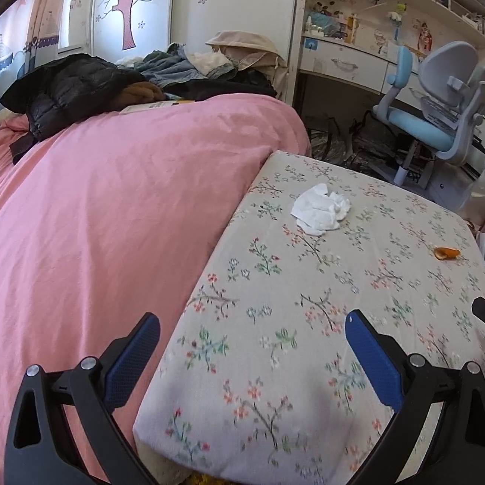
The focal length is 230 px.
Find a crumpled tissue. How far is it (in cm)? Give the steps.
Location: (321, 210)
Opposite edges: (298, 196), (339, 223)
Size in pixels = √((339 − 298)² + (223 − 196)²) = 49 px
Real size ≈ 7.1 cm
Depth = focal length × real size ÷ size in pixels = 230 × 7.1 ÷ 49 = 33.3 cm
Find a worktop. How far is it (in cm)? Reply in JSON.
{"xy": [290, 392], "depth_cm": 15.9}
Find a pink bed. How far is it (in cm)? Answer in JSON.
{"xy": [103, 209], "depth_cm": 21.2}
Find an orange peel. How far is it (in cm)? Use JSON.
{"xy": [447, 253], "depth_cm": 27.9}
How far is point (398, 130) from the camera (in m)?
1.23
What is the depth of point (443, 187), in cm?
85.2
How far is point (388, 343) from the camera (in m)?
0.08
